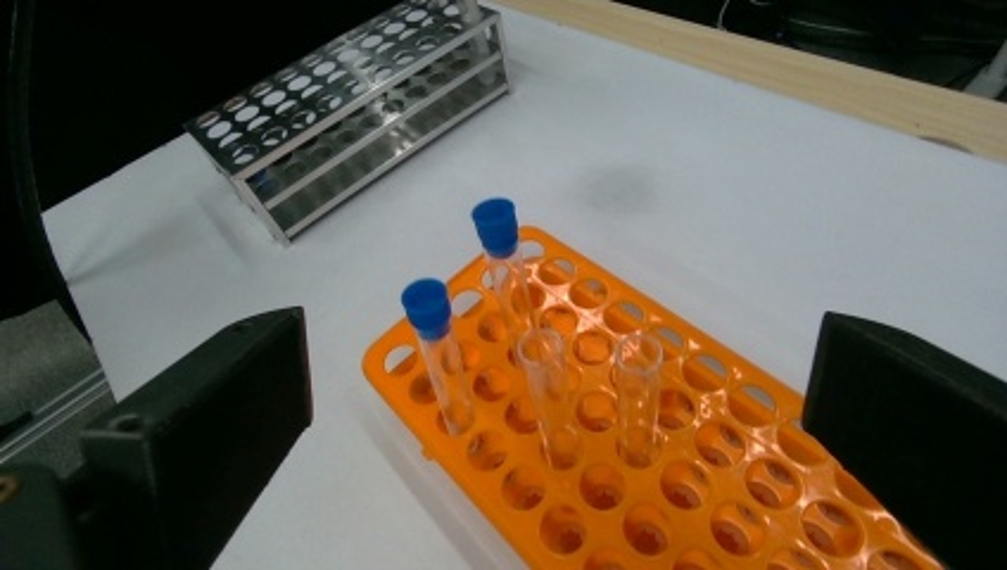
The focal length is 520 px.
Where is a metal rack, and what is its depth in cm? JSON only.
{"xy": [338, 117], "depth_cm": 37.0}
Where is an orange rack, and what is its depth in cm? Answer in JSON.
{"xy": [746, 502], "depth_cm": 19.0}
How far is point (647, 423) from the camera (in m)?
0.188
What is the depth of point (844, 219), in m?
0.317
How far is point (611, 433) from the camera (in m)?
0.215
